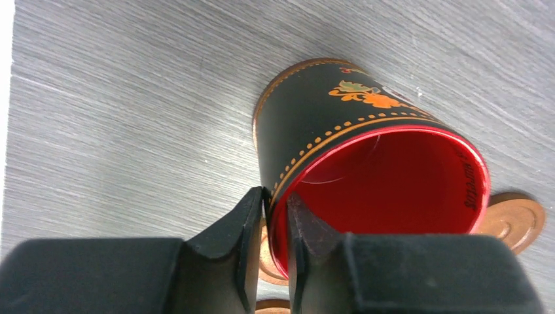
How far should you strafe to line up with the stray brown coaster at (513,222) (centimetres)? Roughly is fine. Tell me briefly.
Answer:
Maybe 27 cm right.
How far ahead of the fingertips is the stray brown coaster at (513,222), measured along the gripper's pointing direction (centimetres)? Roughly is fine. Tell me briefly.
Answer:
Something like 6 cm.
